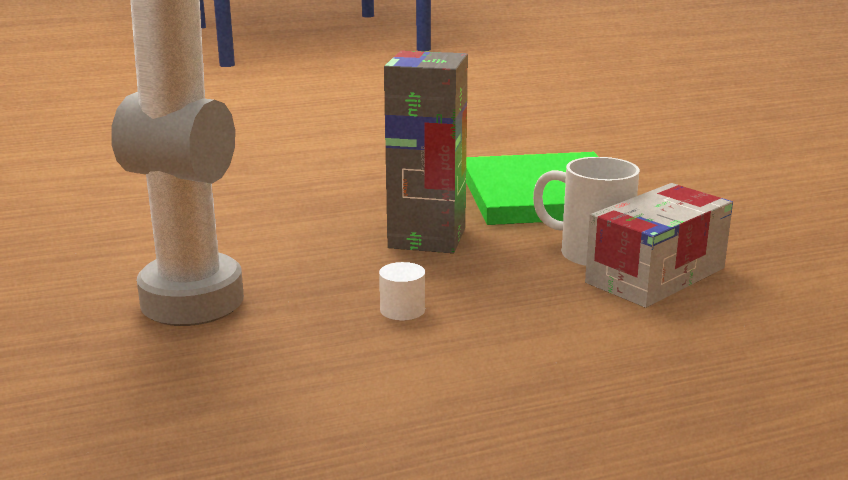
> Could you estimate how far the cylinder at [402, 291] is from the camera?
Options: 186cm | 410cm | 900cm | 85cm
85cm
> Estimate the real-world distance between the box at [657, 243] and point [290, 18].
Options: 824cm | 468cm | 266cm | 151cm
151cm
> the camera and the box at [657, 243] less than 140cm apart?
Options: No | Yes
Yes
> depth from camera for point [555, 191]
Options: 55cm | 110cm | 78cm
110cm
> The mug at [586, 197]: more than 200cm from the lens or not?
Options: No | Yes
No
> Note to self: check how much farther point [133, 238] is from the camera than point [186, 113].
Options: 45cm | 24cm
24cm
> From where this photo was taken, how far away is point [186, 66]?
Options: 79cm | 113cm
79cm
